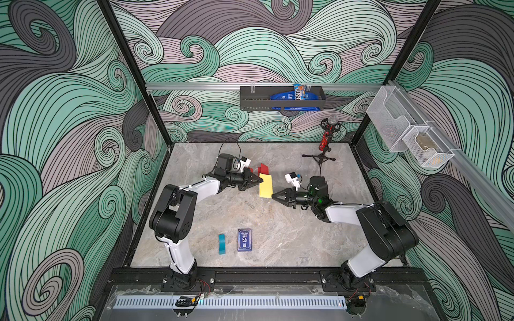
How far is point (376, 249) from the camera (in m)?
0.485
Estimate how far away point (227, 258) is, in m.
0.807
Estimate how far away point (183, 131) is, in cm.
121.9
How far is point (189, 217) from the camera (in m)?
0.514
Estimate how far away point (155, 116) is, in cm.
108.7
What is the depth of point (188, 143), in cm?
124.7
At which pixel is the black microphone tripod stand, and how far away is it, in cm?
(320, 158), 107.7 cm
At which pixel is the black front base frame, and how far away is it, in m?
(143, 278), 0.767 m
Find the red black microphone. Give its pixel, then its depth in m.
(331, 124), 0.969 m
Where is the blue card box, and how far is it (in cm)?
(244, 236), 84.6 cm
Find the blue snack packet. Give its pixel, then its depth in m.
(299, 92), 0.917 m
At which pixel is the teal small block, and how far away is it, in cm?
(221, 237), 84.0 cm
